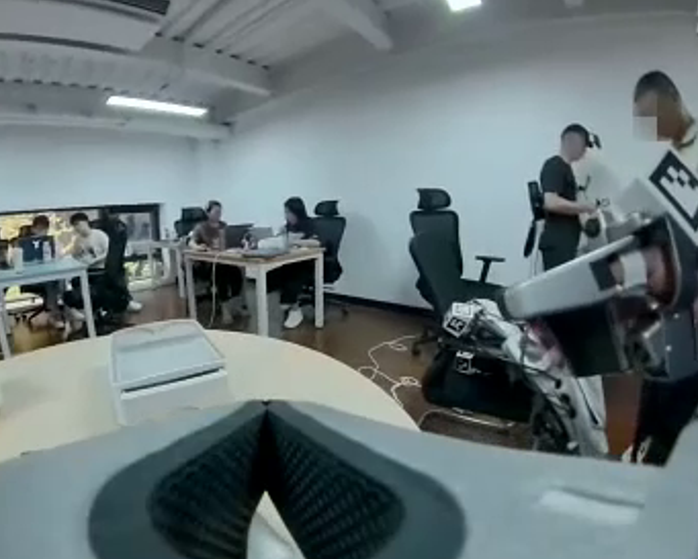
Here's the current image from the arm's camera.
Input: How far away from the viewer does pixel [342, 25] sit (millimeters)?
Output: 2650mm.
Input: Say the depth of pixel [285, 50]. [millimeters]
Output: 3043mm.
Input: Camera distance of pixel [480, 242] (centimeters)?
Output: 280.1cm.
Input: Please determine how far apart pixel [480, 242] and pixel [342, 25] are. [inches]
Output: 99.9in.
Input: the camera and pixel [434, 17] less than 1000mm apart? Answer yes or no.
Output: No.
